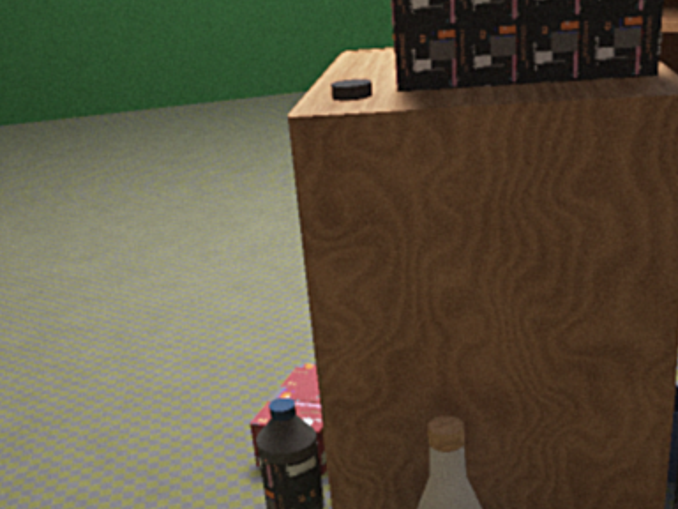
what depth is the bottle at (290, 465) at
Use cm. Format: JSON
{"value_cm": 93.2}

what depth is the point at (551, 129) at
Use cm. Format: JSON
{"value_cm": 66.4}

what depth is the point at (369, 455) at
Use cm. Format: JSON
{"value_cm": 79.2}

what depth is the point at (346, 469) at
Use cm. Format: JSON
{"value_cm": 80.1}

what depth is the point at (631, 135) at
Use cm. Format: JSON
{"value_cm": 65.7}

what depth is the point at (37, 352) at
Use cm. Format: JSON
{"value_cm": 146.1}

Which has the larger distance to the camera, the point at (502, 490) or the point at (265, 419)? Format: JSON
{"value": "point at (265, 419)"}

